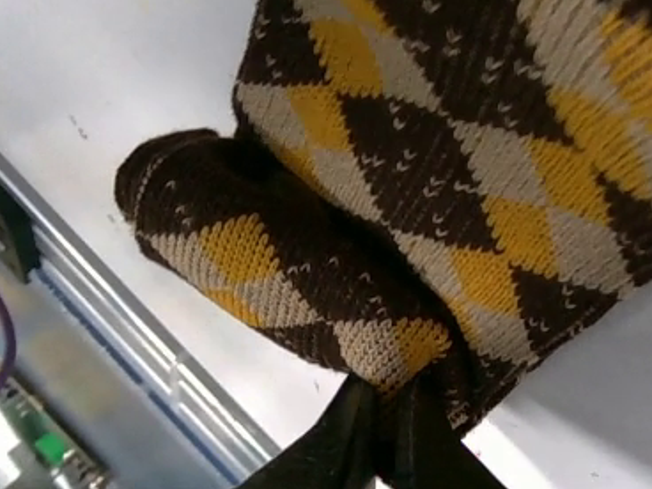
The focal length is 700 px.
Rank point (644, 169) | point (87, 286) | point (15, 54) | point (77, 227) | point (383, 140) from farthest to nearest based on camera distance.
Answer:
point (87, 286), point (77, 227), point (15, 54), point (383, 140), point (644, 169)

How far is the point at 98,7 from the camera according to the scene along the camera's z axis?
187 millimetres

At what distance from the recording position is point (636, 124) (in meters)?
0.079

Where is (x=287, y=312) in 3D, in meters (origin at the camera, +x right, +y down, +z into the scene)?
(-0.007, 0.013, 0.134)

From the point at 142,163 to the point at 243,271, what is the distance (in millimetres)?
28

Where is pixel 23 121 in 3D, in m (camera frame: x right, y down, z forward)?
(-0.112, -0.046, 0.280)

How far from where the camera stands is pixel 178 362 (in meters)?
0.314

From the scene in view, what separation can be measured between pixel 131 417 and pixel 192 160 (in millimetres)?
347

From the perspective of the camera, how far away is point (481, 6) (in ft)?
0.287

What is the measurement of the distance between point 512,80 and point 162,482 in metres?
0.488

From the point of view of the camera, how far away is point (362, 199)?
0.124 meters

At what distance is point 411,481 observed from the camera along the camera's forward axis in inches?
3.24

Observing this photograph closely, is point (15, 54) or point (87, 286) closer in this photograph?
point (15, 54)

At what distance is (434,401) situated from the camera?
0.387 feet

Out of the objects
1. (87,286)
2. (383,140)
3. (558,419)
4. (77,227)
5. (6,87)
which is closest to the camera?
(383,140)

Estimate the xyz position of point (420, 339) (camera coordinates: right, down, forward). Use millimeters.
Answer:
(18, 17, 126)

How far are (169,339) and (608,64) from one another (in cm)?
26.2

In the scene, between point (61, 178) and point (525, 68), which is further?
point (61, 178)

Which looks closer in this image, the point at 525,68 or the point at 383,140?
the point at 525,68

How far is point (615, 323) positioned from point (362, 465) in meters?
0.053

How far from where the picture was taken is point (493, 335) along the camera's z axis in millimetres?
121

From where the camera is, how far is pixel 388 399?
123 mm
